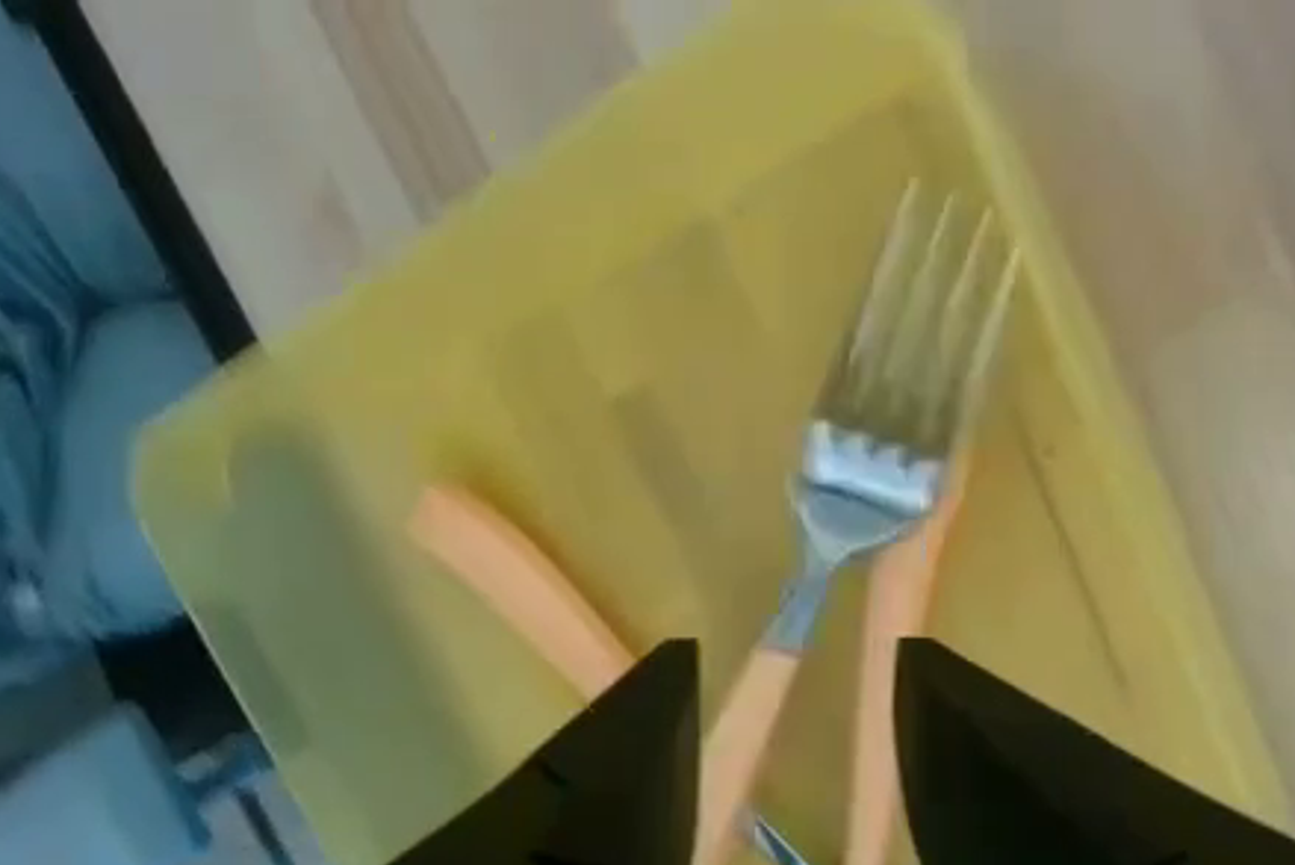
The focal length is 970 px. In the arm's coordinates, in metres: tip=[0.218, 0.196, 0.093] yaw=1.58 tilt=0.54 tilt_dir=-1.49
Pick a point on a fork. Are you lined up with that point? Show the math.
Fork: pixel (898, 397)
Going straight down, the gripper lands at: (1026, 468)
Error right in the image ~ -0.024 m
Error up in the image ~ 0.011 m
Image right, in the arm's axes = (cos(yaw), sin(yaw)) = (cos(1.58), sin(1.58)) = (-0.009, 1.000)
Image up, in the arm's axes = (-sin(yaw), cos(yaw)) = (-1.000, -0.009)
Move = error right * image right + error up * image up = -0.024 * (-0.009, 1.000) + 0.011 * (-1.000, -0.009) = (-0.011, -0.024) m
Target = tip + move = (0.218, 0.196) + (-0.011, -0.024) = (0.207, 0.172) m
Distance to move = sqrt((-0.011)**2 + (-0.024)**2) = 0.026 m
Lined up (within 0.02 m)? 0.026 >= 0.02, so no
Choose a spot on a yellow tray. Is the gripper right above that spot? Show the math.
Yellow tray: pixel (570, 367)
Going straight down, the gripper lands at: (1026, 468)
Error right in the image ~ -0.100 m
Error up in the image ~ 0.008 m
Image right, in the arm's axes = (cos(yaw), sin(yaw)) = (cos(1.58), sin(1.58)) = (-0.009, 1.000)
Image up, in the arm's axes = (-sin(yaw), cos(yaw)) = (-1.000, -0.009)
Move = error right * image right + error up * image up = -0.100 * (-0.009, 1.000) + 0.008 * (-1.000, -0.009) = (-0.007, -0.100) m
Target = tip + move = (0.218, 0.196) + (-0.007, -0.100) = (0.211, 0.096) m
Distance to move = sqrt((-0.007)**2 + (-0.100)**2) = 0.100 m
Lined up (within 0.02 m)? 0.100 >= 0.02, so no
